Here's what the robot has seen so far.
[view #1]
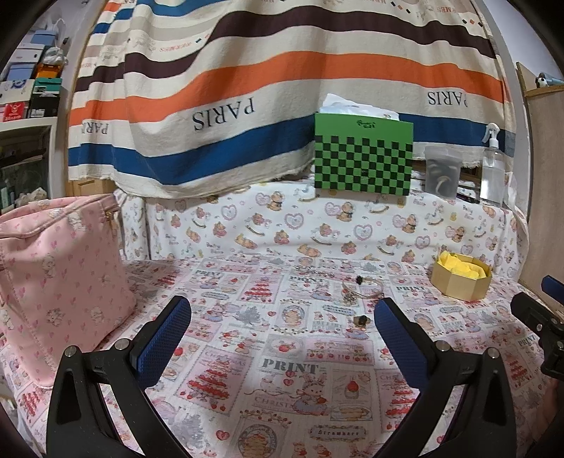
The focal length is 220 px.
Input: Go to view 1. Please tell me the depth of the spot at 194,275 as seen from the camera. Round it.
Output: The distance from the camera to the spot at 194,275 is 36 cm.
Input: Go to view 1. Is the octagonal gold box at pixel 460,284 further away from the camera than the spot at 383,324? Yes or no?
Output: Yes.
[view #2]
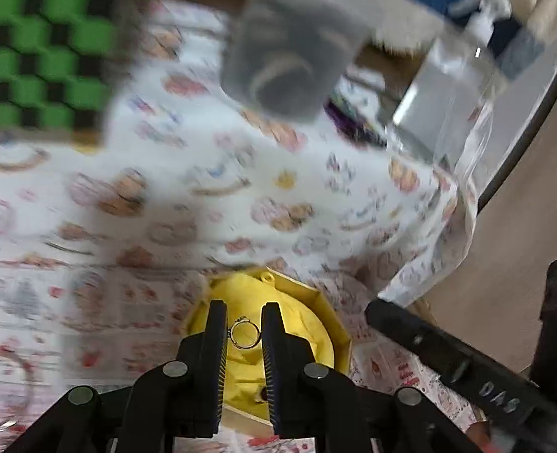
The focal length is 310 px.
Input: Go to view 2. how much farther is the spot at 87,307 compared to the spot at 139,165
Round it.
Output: Measured from the camera, the spot at 87,307 sits behind the spot at 139,165 by 3 cm.
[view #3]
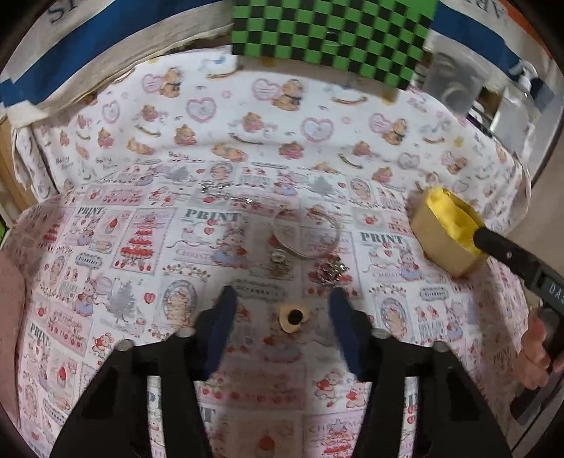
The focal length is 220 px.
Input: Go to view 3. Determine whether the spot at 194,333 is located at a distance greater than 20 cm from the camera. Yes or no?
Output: No.
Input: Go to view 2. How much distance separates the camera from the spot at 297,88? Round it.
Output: From where the picture was taken, the spot at 297,88 is about 18 cm away.
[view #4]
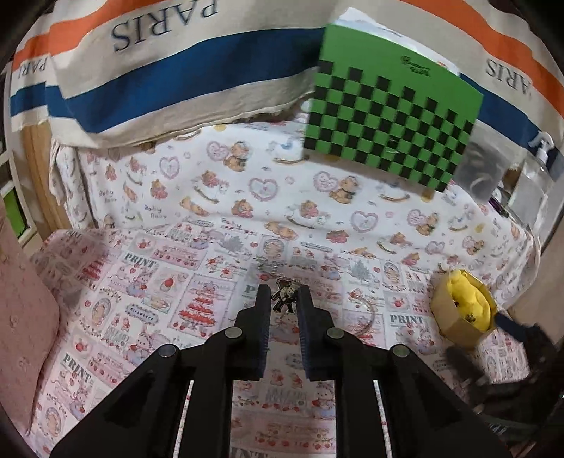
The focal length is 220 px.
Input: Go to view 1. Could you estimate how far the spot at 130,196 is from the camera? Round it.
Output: The camera sees the spot at 130,196 at a depth of 45 cm.
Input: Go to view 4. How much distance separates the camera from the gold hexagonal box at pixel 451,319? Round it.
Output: The gold hexagonal box at pixel 451,319 sits 20 cm from the camera.
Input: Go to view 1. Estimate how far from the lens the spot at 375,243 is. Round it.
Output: Looking through the camera, the spot at 375,243 is about 39 cm away.
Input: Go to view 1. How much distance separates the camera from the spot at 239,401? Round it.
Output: The photo places the spot at 239,401 at a depth of 14 cm.
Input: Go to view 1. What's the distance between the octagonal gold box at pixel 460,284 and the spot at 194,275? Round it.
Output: The spot at 194,275 lies at a distance from the octagonal gold box at pixel 460,284 of about 45 cm.
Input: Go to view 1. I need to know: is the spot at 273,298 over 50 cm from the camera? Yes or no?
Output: No.
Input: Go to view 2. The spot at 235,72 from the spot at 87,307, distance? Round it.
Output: The spot at 235,72 and the spot at 87,307 are 20 cm apart.
